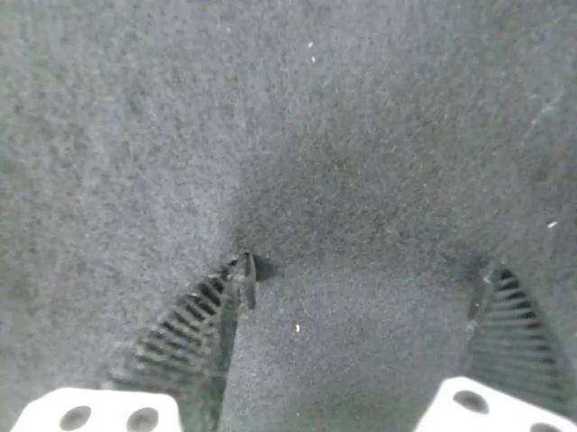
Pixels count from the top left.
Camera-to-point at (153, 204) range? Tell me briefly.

That's 113 mm.

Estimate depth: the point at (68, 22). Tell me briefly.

Estimated at 95 mm.

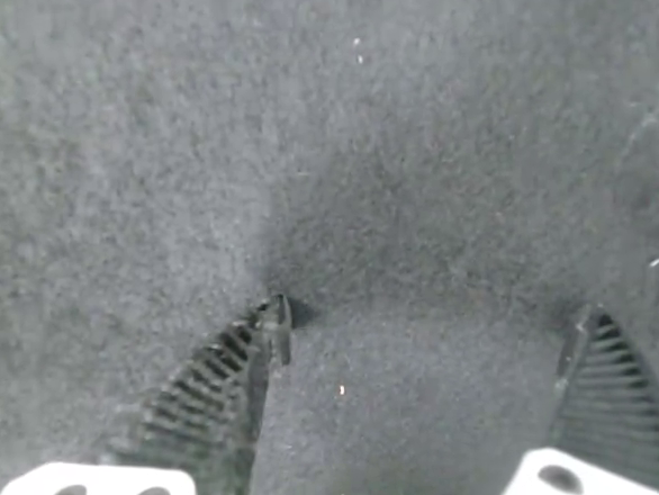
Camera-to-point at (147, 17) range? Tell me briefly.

That's 96 mm.

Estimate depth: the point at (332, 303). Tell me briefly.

Estimated at 122 mm.

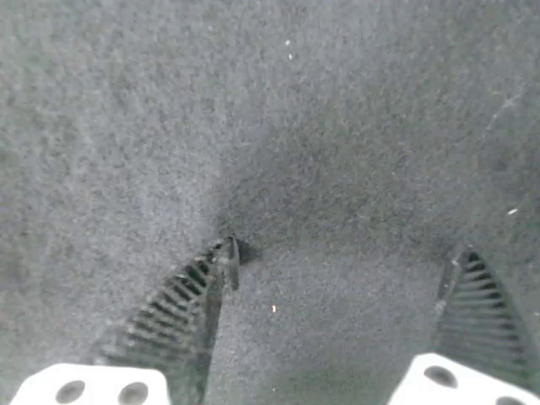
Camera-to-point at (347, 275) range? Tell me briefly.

That's 125 mm.

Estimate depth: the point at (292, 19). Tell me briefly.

Estimated at 96 mm.

